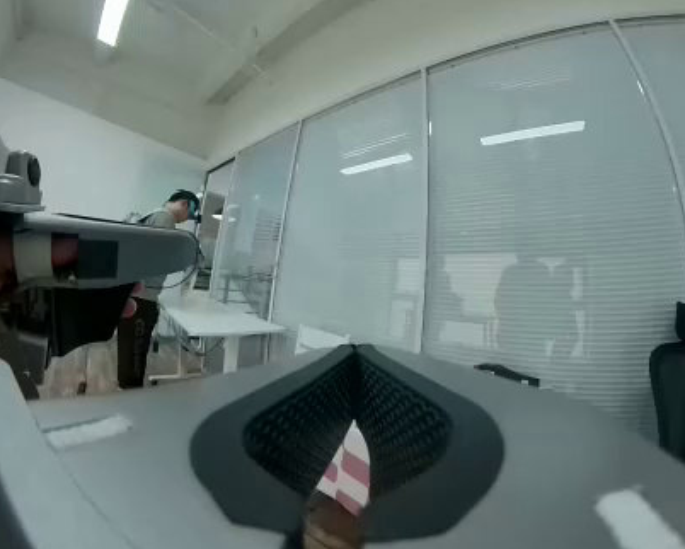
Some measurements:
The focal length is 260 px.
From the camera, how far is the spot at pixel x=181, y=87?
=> 2.60 m or so.
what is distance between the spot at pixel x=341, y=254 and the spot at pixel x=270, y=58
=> The distance is about 2.52 m.
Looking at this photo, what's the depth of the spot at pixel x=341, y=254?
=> The spot at pixel x=341, y=254 sits about 1.46 m away.
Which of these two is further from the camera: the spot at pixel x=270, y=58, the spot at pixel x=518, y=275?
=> The spot at pixel x=270, y=58 lies farther out.
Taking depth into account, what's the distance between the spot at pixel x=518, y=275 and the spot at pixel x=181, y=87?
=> I get 4.16 m.
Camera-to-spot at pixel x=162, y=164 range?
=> Approximately 2.67 m.
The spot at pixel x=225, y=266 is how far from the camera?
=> Around 2.34 m.
